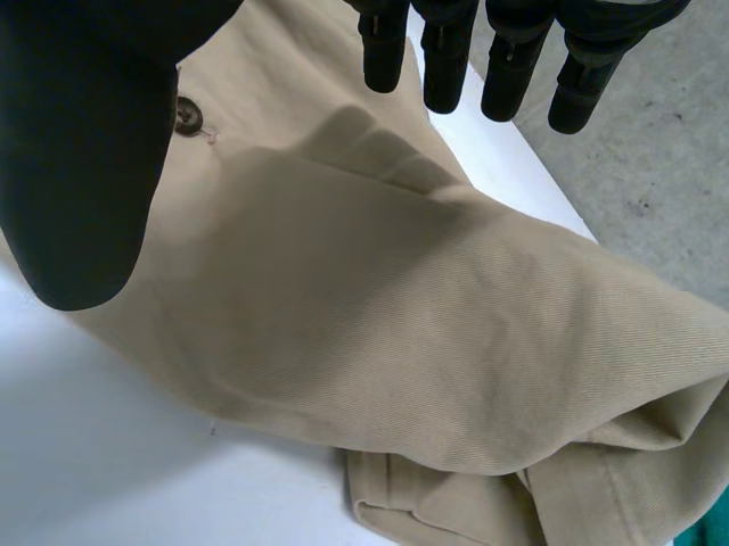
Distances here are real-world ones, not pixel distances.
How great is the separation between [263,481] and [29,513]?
0.221ft

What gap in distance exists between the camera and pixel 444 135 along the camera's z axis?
0.452 metres

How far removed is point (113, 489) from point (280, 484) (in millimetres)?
54

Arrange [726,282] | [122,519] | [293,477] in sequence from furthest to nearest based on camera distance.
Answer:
[726,282], [293,477], [122,519]

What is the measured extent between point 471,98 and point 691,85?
27.4cm

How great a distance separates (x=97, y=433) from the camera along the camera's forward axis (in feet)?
0.454

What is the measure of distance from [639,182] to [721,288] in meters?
0.170

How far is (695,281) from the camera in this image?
0.588 meters

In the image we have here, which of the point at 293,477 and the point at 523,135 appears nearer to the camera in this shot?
the point at 293,477

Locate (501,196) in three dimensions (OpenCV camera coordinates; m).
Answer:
(0.148, -0.077, 0.470)

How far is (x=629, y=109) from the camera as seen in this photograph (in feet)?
2.001

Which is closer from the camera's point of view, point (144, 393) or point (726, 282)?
point (144, 393)

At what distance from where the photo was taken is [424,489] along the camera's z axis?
0.193 metres

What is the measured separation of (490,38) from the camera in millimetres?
718

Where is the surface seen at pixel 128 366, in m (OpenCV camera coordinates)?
(-0.080, 0.034, 0.154)

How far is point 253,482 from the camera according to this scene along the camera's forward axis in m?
0.155

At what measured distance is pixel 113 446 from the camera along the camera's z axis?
5.49 inches

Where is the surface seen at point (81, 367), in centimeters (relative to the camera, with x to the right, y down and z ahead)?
(-9.1, 3.2, 14.5)

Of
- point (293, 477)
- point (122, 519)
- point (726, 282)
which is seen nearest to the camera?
point (122, 519)

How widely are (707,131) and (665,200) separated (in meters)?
0.094

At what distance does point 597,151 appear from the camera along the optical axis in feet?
2.106

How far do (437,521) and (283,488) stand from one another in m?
0.075

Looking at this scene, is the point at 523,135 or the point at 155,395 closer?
the point at 155,395
